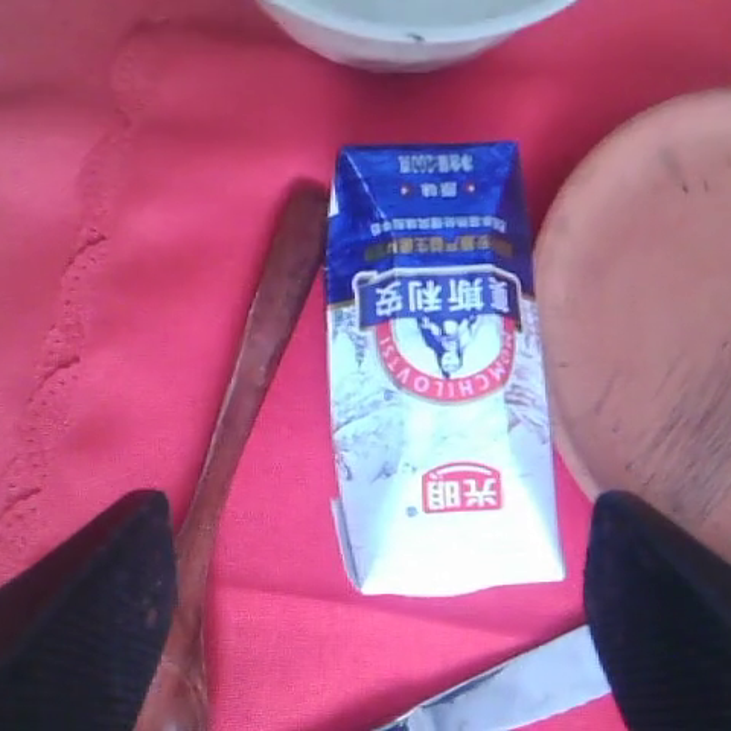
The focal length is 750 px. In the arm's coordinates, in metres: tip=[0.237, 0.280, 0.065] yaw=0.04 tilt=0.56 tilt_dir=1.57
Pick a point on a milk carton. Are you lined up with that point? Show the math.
Milk carton: pixel (443, 509)
Going straight down, the gripper lands at: (375, 533)
Gap right in the image ≈ 0.013 m
Gap up in the image ≈ 0.005 m
Image right, in the arm's axes = (cos(yaw), sin(yaw)) = (cos(0.04), sin(0.04)) = (0.999, 0.040)
Image up, in the arm's axes = (-sin(yaw), cos(yaw)) = (-0.040, 0.999)
Move = gap right · image right + gap up · image up = 0.013 · (0.999, 0.040) + 0.005 · (-0.040, 0.999) = (0.013, 0.006) m
New position = tip + move = (0.237, 0.280) + (0.013, 0.006) = (0.250, 0.286) m
Distance to move = √(0.013² + 0.006²) = 0.014 m
Lined up (within 0.02 m)? 0.014 < 0.02, so yes
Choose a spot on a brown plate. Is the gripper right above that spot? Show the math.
Brown plate: pixel (704, 242)
Going straight down, the gripper lands at: (375, 533)
Gap right in the image ≈ 0.096 m
Gap up in the image ≈ 0.082 m
Image right, in the arm's axes = (cos(yaw), sin(yaw)) = (cos(0.04), sin(0.04)) = (0.999, 0.040)
Image up, in the arm's axes = (-sin(yaw), cos(yaw)) = (-0.040, 0.999)
Move = gap right · image right + gap up · image up = 0.096 · (0.999, 0.040) + 0.082 · (-0.040, 0.999) = (0.093, 0.086) m
New position = tip + move = (0.237, 0.280) + (0.093, 0.086) = (0.330, 0.366) m
Distance to move = √(0.093² + 0.086²) = 0.127 m
Lined up (within 0.02 m)? 0.127 ≥ 0.02, so no
